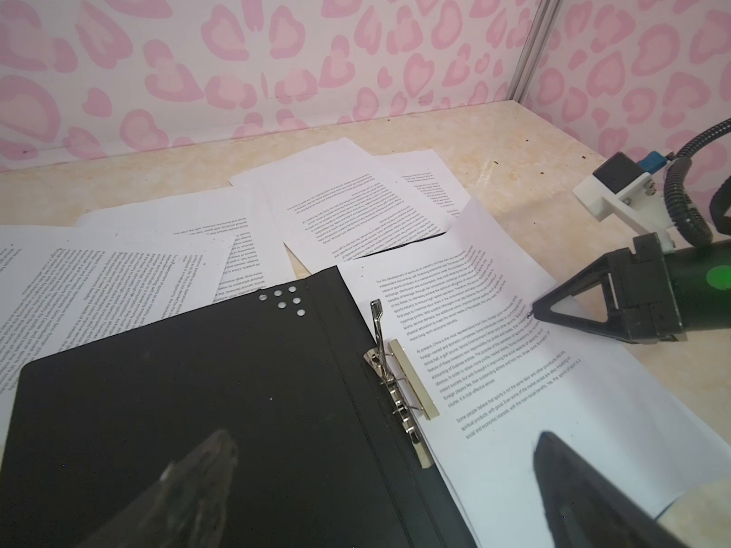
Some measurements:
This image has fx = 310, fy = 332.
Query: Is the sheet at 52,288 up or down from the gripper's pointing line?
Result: down
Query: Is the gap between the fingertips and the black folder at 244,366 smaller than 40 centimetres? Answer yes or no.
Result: yes
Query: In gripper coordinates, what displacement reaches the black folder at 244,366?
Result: left 12 centimetres, down 10 centimetres, forward 15 centimetres
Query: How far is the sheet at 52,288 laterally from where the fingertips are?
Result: left 31 centimetres
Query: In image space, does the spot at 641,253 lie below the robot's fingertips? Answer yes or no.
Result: no
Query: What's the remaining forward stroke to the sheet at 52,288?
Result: 20 centimetres
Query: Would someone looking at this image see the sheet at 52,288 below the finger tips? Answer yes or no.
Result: no
